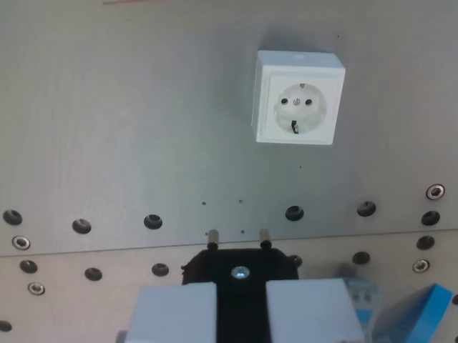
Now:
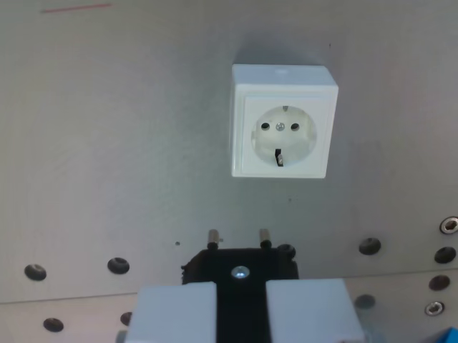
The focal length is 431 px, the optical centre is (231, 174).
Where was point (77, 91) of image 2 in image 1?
[128, 70]
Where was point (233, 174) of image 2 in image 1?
[257, 139]
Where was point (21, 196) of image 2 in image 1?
[74, 159]
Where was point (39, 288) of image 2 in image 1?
[84, 240]
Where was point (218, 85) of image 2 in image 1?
[244, 68]
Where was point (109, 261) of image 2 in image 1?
[145, 218]
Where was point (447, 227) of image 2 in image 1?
[433, 193]
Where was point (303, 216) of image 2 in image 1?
[310, 182]
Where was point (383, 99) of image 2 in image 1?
[381, 82]
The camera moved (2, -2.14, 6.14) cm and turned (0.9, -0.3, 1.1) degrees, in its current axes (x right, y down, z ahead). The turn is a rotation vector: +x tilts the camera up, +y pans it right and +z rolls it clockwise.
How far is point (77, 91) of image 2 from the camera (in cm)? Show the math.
Same point in image 1: (128, 70)
Lens distortion: small
Without the rotation = (128, 70) rotated by (-0.9, 0.3, -1.1) degrees = (129, 79)
Parallax in x = 129 − 77 = 52 px
Pixels from centre = 129 − 231 = -102 px
Depth = (focal length × move right − pixels from centre × move ahead) ÷ parallax = (431 × 2 − (-102) × 6.14) ÷ 52 = (862 − (-626.28)) ÷ 52 = 1488.28 ÷ 52 = 28.6 cm
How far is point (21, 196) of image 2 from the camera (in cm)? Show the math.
Same point in image 1: (74, 159)
Lens distortion: small
Without the rotation = (74, 159) rotated by (-0.9, 0.3, -1.1) degrees = (76, 169)
Parallax in x = 76 − 21 = 55 px
Pixels from centre = 76 − 231 = -155 px
Depth = (focal length × move right − pixels from centre × move ahead) ÷ parallax = (431 × 2 − (-155) × 6.14) ÷ 55 = (862 − (-951.7)) ÷ 55 = 1813.7 ÷ 55 = 33.0 cm
